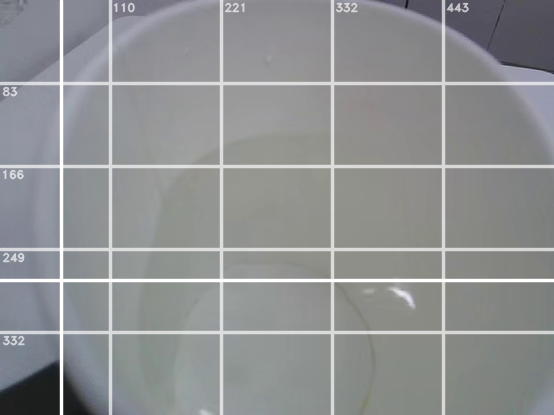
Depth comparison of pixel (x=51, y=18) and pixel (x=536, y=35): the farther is pixel (x=536, y=35).
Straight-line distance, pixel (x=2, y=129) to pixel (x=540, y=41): 87.0in.
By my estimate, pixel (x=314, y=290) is 10.9in from the camera.
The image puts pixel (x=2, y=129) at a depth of 16.5in.
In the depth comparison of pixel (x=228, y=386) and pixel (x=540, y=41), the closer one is pixel (x=228, y=386).
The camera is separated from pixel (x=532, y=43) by 77.7in.
